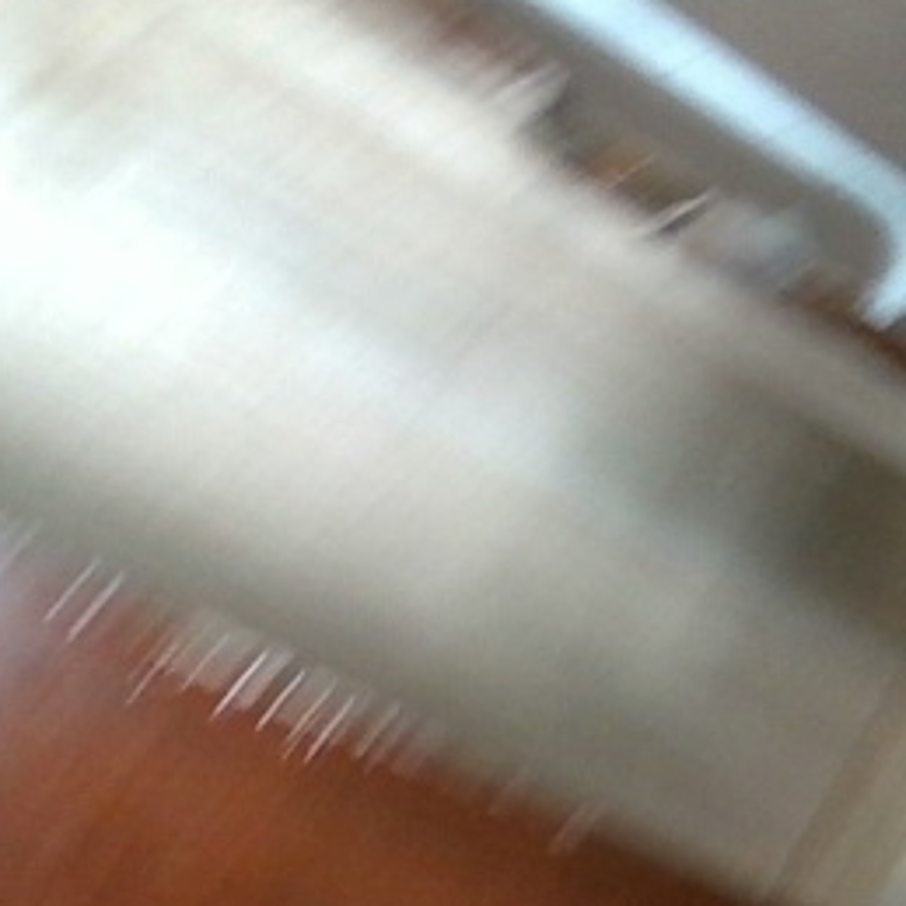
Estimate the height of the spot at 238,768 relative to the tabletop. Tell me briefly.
Its height is 0.0 centimetres.
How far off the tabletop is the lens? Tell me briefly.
It's 26.5 centimetres up.
